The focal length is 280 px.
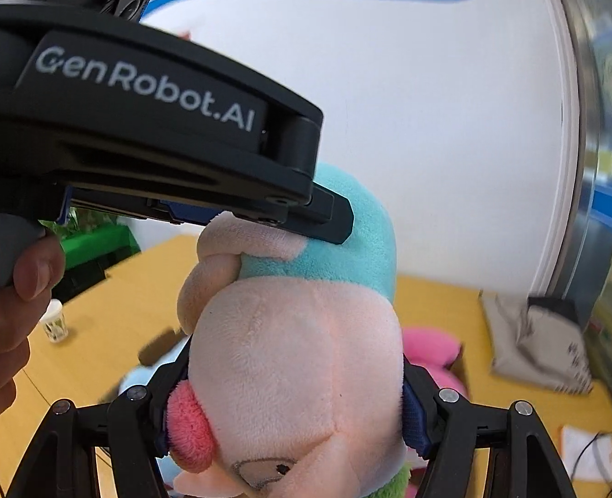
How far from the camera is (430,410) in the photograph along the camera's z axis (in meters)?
0.07

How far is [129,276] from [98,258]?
49.0 cm

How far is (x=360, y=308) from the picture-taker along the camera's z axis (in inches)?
3.41

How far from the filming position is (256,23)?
669 millimetres

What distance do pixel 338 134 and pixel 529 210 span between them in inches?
24.30

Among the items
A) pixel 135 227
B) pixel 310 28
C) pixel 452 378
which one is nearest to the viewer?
pixel 452 378

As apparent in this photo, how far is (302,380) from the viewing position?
0.07m

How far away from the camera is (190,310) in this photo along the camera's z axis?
0.10 m

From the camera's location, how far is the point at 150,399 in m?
0.07

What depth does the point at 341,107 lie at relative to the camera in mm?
714

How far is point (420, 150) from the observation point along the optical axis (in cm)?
69.5

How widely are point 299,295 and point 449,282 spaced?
84.3cm

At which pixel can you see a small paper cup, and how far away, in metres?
(53, 320), 0.390 metres

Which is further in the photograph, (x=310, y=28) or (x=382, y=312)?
(x=310, y=28)

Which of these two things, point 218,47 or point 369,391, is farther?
point 218,47

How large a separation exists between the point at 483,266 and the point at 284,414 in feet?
2.85

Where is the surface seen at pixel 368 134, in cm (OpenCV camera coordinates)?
(17.5, -31.7, 72.1)

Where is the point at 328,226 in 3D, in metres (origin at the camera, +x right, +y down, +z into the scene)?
(0.007, -0.007, 0.090)
